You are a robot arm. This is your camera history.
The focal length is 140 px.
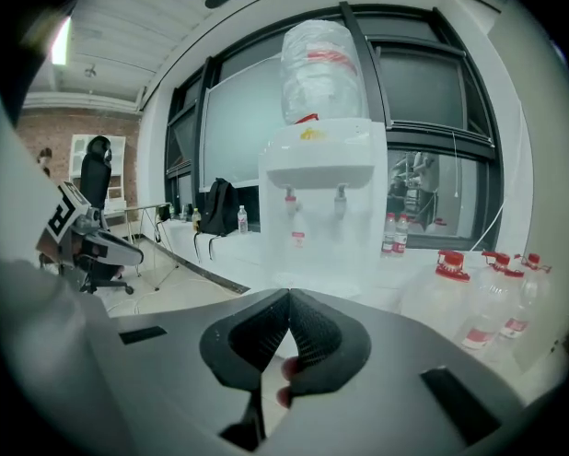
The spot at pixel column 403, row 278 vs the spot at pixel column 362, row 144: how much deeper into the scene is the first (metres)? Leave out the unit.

0.255

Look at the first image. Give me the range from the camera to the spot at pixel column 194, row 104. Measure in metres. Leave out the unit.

1.174

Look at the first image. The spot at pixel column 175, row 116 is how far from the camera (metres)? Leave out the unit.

1.384

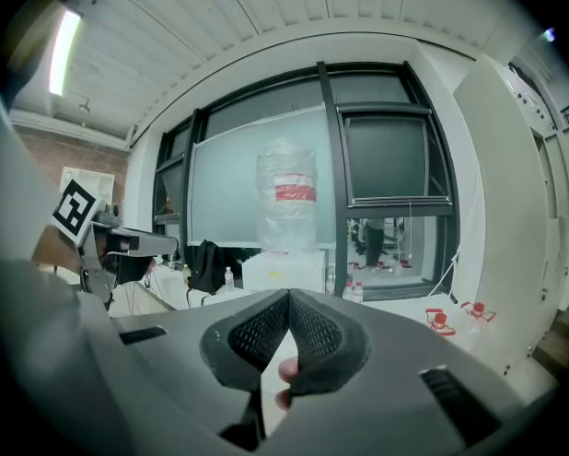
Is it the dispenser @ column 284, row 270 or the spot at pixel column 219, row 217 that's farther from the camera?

spot at pixel column 219, row 217

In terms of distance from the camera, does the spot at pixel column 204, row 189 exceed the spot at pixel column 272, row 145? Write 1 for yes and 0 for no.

1

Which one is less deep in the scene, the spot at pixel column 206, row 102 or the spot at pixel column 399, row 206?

spot at pixel column 399, row 206

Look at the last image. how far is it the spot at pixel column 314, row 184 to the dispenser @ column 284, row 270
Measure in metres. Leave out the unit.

0.347

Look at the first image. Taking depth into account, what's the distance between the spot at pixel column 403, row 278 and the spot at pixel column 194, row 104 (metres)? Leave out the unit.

2.472

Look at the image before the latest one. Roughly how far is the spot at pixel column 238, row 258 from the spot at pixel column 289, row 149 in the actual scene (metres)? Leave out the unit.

0.752

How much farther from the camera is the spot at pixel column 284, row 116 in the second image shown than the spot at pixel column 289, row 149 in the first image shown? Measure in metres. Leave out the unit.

0.803

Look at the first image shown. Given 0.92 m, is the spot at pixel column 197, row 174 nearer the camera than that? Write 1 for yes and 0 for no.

0

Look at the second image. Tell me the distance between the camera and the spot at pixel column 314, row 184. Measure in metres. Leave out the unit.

0.536

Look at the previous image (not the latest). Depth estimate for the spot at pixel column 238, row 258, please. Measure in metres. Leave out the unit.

0.865

